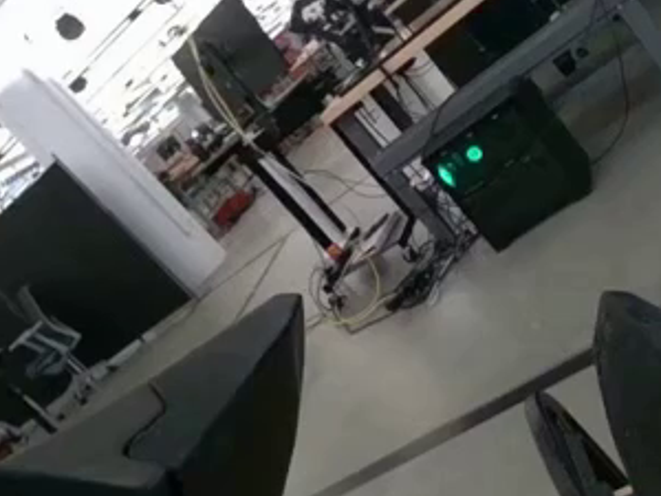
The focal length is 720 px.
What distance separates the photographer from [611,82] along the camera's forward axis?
10.919ft

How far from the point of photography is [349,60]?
282.8 cm

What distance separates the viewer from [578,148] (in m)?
2.751

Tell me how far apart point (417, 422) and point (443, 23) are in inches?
54.42

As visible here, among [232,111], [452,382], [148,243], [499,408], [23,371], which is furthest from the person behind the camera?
[23,371]

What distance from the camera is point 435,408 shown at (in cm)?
227.1

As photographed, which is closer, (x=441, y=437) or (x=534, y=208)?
(x=441, y=437)

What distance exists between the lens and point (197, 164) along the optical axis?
14.896 ft

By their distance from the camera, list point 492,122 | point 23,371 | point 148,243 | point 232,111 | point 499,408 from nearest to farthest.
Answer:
point 499,408
point 492,122
point 232,111
point 148,243
point 23,371

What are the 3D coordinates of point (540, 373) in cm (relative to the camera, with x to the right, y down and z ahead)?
(60.2, 35.6, 201.9)

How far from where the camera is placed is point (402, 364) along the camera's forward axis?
266.0cm

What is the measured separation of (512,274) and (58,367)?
3.488m

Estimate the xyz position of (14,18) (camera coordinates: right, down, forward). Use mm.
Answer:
(-1974, -1442, 4534)

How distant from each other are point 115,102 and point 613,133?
3173 mm

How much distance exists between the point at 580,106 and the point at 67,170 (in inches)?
117.23

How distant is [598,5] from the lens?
2.558m

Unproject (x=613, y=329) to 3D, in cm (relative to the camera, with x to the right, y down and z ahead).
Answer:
(3.9, 1.1, 9.6)

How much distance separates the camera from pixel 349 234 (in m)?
3.836

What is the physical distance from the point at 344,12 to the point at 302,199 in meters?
1.088

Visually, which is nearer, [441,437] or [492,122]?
[441,437]

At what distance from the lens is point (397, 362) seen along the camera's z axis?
106.52 inches

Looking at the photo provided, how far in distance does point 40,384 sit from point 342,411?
2993mm

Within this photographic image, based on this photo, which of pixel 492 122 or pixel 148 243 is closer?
pixel 492 122
